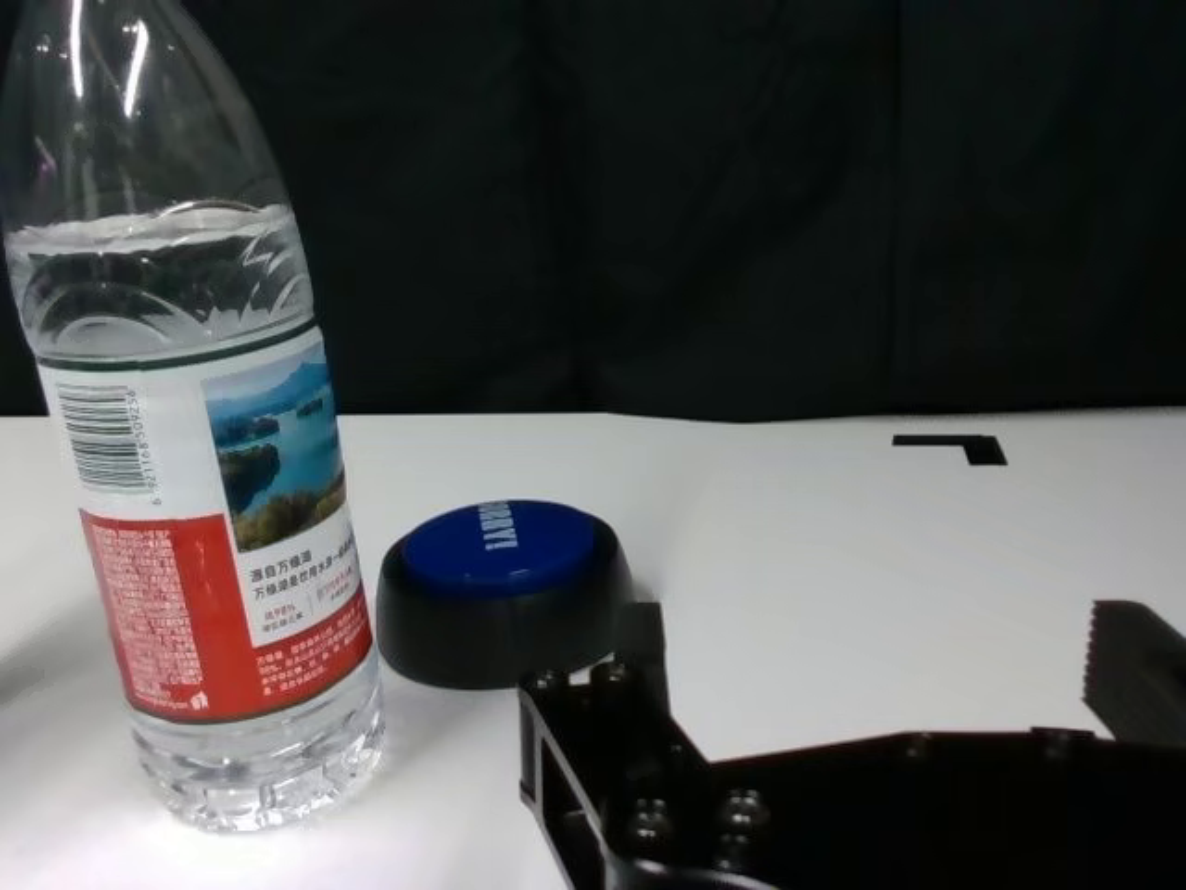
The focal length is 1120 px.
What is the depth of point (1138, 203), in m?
0.503
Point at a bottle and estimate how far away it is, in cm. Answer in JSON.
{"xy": [154, 251], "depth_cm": 23.5}
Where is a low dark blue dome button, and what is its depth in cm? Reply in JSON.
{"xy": [501, 592], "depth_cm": 34.0}
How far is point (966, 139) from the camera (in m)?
0.503
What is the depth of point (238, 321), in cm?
24.6
